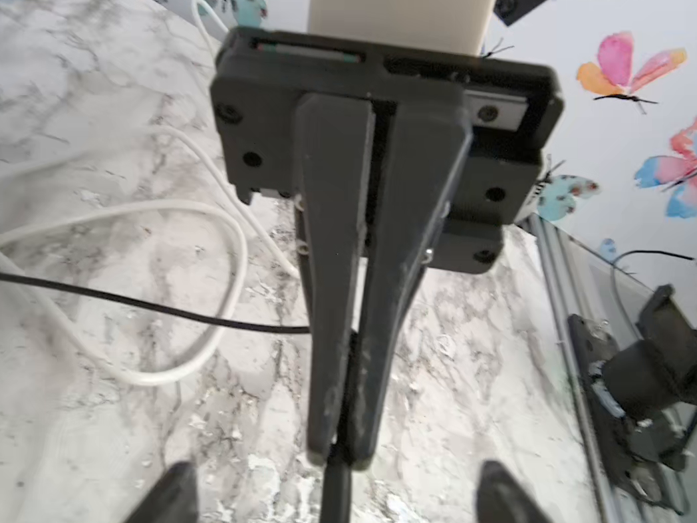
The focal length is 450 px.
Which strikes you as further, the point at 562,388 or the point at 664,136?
the point at 664,136

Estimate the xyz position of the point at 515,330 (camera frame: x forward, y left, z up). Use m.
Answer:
(0.526, -0.188, -0.071)

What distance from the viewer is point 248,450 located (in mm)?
293

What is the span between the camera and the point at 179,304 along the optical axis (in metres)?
0.327

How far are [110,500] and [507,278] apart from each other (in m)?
0.488

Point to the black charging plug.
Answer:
(334, 510)

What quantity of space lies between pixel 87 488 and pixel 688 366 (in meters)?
0.473

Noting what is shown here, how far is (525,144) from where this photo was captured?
0.123 metres

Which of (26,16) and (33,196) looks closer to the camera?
(33,196)

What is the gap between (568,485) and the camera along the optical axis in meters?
0.421

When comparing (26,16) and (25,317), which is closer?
(25,317)

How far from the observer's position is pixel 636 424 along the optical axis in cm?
48.7

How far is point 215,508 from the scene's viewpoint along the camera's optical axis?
0.865 ft

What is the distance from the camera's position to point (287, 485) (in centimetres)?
29.3

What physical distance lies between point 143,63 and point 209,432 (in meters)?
0.393

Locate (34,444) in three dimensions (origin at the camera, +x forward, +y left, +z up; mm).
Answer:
(237, 166, -89)

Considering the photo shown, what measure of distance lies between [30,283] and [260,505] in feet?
0.636

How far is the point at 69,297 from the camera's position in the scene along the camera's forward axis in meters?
0.290
